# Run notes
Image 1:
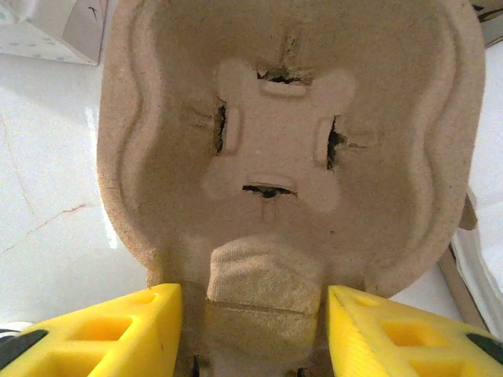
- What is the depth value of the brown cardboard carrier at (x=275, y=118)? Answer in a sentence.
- It's roughly 0.124 metres from the lens.
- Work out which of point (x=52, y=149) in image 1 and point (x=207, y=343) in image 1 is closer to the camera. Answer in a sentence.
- Point (x=207, y=343) in image 1 is closer to the camera.
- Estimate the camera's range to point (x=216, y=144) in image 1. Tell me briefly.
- 0.124 metres, roughly.
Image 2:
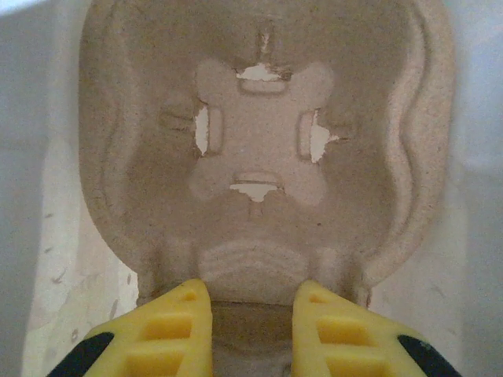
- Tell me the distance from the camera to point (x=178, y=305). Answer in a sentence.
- It's 0.075 metres away.
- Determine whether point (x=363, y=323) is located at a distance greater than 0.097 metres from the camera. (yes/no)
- no
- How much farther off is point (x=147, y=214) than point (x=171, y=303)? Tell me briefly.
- 0.021 metres behind.
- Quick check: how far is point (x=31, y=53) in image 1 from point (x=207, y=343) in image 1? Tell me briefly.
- ~0.154 metres
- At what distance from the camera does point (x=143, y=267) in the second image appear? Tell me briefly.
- Maybe 0.091 metres.
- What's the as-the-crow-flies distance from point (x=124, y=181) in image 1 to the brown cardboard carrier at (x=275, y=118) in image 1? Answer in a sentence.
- It comes to 0.064 metres.
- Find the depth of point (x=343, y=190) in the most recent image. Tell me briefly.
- 0.100 metres or so.
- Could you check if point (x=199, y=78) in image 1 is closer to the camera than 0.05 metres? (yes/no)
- no
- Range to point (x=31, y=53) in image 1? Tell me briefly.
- 0.146 metres.
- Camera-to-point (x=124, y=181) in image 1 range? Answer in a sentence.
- It's roughly 0.088 metres from the lens.
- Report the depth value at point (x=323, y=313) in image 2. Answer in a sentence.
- The camera is 0.070 metres from point (x=323, y=313) in image 2.
